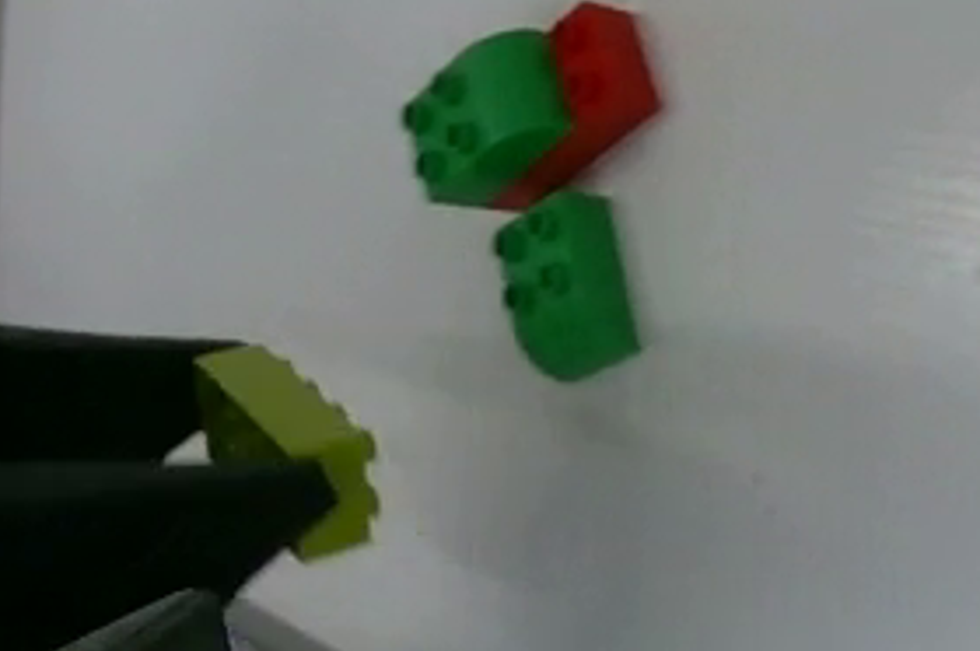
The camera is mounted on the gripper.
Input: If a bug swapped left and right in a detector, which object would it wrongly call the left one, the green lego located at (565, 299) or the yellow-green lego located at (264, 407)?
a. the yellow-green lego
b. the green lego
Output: b
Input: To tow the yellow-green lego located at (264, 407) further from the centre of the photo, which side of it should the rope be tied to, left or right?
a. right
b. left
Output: b
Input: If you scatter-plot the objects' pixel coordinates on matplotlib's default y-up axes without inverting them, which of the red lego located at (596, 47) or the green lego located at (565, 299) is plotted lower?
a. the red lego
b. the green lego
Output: a
